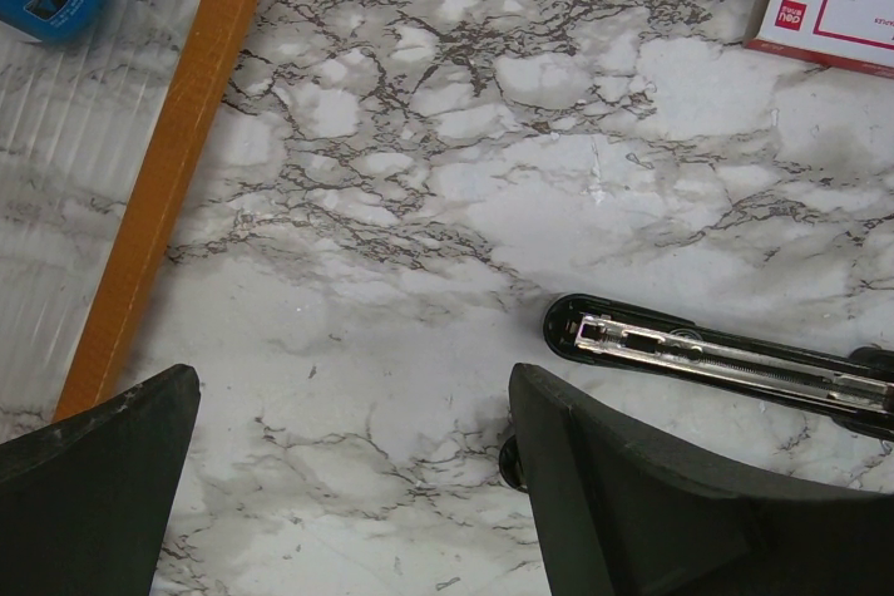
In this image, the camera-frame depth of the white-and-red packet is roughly 8 inches.
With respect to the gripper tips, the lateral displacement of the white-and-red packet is 7 inches to the right.
